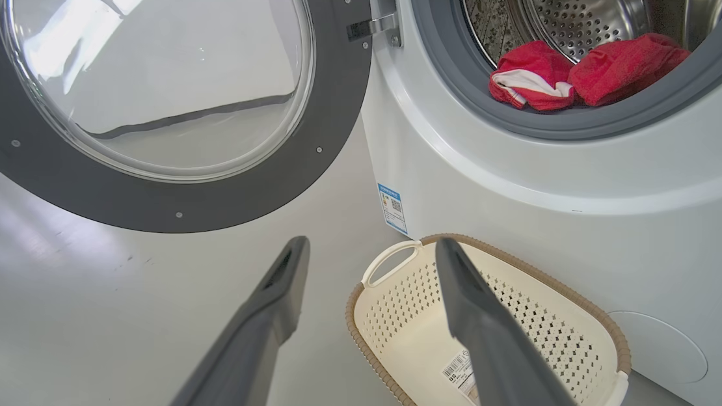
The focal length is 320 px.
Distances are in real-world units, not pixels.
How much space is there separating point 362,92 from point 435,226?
266 millimetres

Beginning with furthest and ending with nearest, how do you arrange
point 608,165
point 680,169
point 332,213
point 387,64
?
point 332,213 > point 387,64 > point 608,165 > point 680,169

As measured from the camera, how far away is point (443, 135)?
0.458 metres

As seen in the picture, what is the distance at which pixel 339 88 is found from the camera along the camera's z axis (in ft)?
1.371

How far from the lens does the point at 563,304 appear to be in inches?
14.79

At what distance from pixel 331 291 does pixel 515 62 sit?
1.562 feet

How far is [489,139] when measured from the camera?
1.322ft

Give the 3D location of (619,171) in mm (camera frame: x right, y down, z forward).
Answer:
(251, -30, 300)

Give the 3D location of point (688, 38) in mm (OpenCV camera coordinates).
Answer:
(485, -243, 434)

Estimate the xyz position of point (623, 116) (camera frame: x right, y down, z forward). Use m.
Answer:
(0.233, -0.076, 0.272)

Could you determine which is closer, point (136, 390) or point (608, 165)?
point (608, 165)

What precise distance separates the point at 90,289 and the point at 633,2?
117.1 cm

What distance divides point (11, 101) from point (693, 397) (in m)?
0.777

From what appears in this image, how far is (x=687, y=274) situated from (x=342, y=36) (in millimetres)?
439

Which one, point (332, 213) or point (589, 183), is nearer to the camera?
point (589, 183)

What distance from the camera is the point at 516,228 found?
0.419m

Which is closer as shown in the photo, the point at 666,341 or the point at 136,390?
the point at 666,341

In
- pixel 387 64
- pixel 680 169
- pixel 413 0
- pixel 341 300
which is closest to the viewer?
pixel 680 169

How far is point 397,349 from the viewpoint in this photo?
1.600 feet

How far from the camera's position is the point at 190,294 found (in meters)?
0.659

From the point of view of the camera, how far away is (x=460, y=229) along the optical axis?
51.3 centimetres

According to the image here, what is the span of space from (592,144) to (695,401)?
1.052 feet

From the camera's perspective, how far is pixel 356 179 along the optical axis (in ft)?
2.957
